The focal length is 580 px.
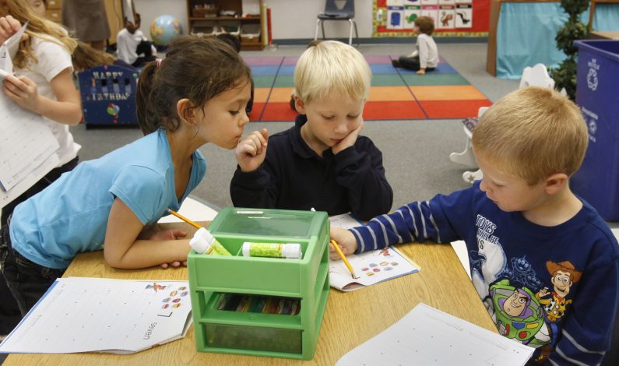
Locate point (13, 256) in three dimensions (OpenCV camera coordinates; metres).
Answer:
(-0.70, 0.17, 1.38)

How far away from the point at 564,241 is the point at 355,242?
0.43m

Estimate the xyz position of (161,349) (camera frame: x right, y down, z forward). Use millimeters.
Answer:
(-254, 285, 996)

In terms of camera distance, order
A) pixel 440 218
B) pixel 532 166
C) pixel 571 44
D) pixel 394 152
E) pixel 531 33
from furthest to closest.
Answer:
pixel 531 33
pixel 394 152
pixel 571 44
pixel 440 218
pixel 532 166

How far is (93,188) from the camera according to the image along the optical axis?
51.7 inches

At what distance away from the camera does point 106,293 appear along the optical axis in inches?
45.6

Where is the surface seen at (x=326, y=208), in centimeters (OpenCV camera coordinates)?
(5, 7, 168)

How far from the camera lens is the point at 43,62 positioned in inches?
76.5

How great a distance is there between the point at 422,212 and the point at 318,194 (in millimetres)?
386

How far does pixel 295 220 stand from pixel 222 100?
42 cm

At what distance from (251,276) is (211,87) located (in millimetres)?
568

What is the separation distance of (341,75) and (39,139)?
92 centimetres

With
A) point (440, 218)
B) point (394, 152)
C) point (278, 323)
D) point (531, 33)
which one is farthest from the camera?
point (531, 33)

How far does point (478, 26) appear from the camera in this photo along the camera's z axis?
8133 millimetres

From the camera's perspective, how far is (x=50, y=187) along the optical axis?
142 centimetres

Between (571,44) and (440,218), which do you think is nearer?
(440,218)

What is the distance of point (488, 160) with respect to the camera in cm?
118

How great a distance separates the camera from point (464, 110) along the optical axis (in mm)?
4891

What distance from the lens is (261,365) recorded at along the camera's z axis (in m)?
0.95

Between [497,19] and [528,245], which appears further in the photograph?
[497,19]

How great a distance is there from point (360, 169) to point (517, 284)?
50 centimetres

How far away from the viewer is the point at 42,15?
6.98 ft

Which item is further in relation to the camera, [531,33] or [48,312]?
[531,33]
